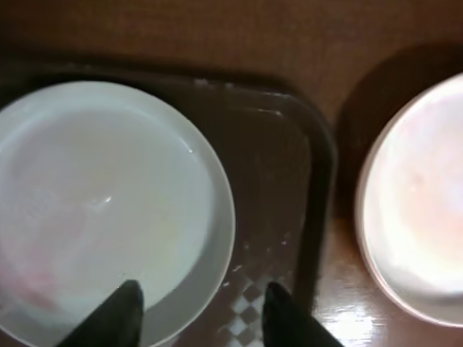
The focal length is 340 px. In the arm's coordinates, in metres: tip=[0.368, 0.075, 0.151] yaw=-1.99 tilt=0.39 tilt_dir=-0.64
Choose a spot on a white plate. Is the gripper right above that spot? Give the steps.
White plate: at (461, 185)
Spot straight below the gripper: (181, 209)
Gap right in the image ≈ 0.219 m
Gap up in the image ≈ 0.017 m
Image right, in the arm's axes = (cos(yaw), sin(yaw)) = (cos(-1.99), sin(-1.99)) = (-0.407, -0.913)
Image up, in the arm's axes = (-sin(yaw), cos(yaw)) = (0.913, -0.407)
Move = gap right × image right + gap up × image up = 0.219 × (-0.407, -0.913) + 0.017 × (0.913, -0.407) = (-0.074, -0.207) m
Goal = tip + move = (0.368, 0.075) + (-0.074, -0.207) = (0.294, -0.132) m
Length of the move = √((-0.074)² + (-0.207)²) = 0.220 m
Lined up (within 0.02 m)? 0.220 ≥ 0.02, so no
